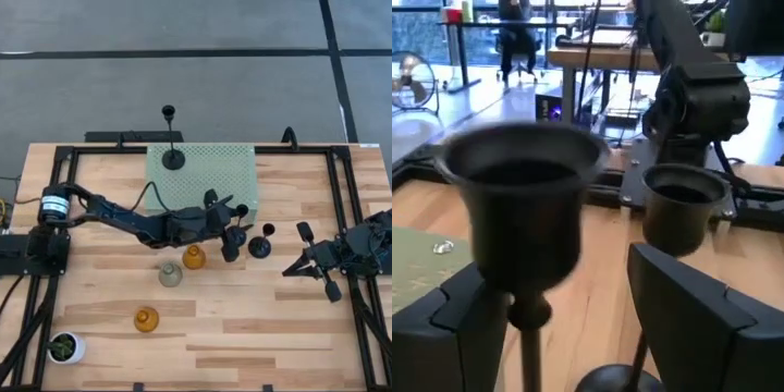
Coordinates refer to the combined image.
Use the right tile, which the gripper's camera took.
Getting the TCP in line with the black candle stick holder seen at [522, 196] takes 1 cm left and 3 cm up.
